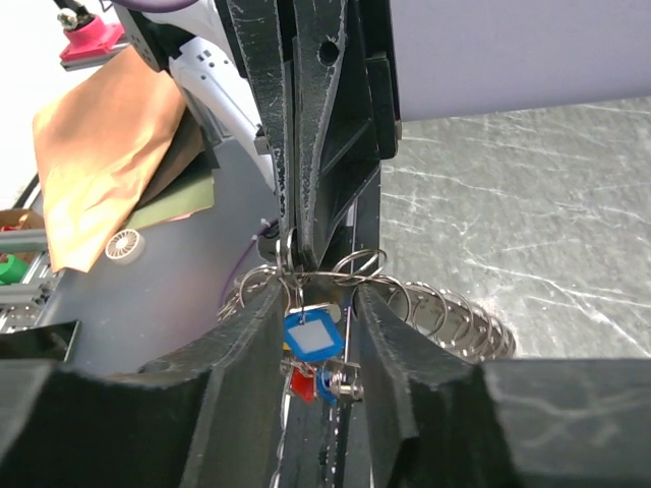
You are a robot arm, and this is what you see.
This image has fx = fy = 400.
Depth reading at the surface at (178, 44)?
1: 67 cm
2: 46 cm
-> 2: 46 cm
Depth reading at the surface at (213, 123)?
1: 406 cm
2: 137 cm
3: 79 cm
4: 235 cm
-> 3: 79 cm
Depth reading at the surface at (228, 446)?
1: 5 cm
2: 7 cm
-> 2: 7 cm
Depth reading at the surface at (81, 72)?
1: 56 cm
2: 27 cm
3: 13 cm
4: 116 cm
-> 4: 116 cm
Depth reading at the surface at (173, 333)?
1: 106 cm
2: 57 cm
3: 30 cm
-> 2: 57 cm
